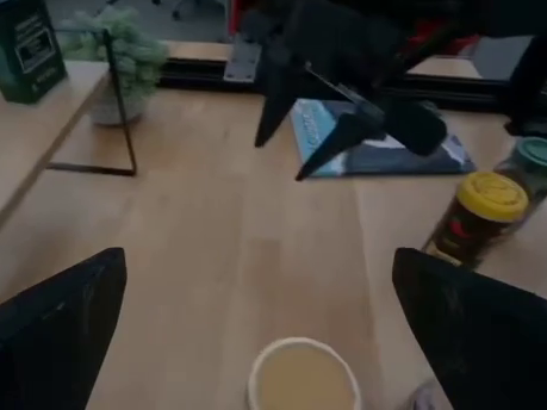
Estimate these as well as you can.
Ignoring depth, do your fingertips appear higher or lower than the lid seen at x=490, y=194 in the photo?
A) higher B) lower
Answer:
B
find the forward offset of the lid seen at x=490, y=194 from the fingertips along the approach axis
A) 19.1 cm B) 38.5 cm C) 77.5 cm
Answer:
A
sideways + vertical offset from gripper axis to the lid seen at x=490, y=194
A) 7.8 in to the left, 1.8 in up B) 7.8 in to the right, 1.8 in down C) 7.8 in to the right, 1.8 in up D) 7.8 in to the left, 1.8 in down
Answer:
B
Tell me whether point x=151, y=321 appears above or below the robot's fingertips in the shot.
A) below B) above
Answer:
A
